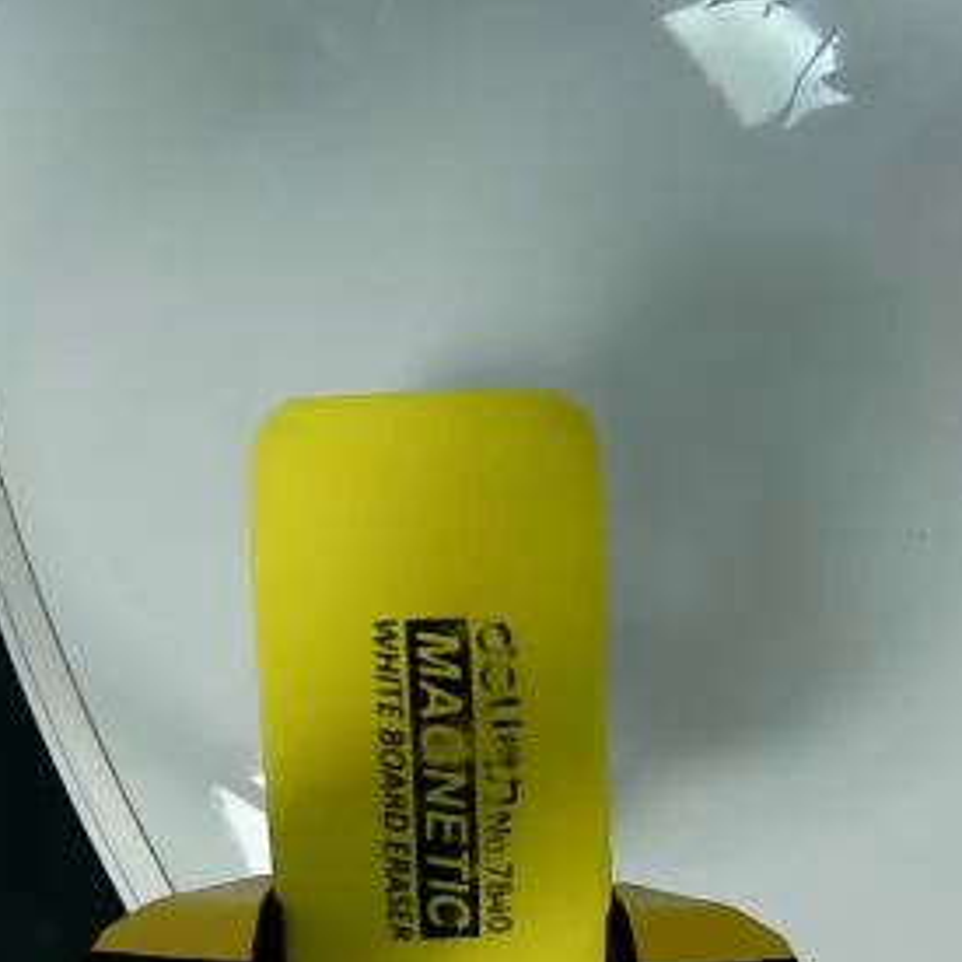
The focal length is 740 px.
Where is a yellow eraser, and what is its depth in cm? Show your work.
Position in the image: (432, 522)
Edges: (267, 753), (603, 746)
Size in the image = sqrt((603 - 267)^2 + (753 - 746)^2) = 336 px
Actual size ≈ 4.2 cm
Distance from the camera = focal length * actual size / size in the image = 740 * 4.2 / 336 = 9.2 cm
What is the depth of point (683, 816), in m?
0.167
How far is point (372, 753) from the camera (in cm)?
8.9
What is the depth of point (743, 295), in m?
0.169
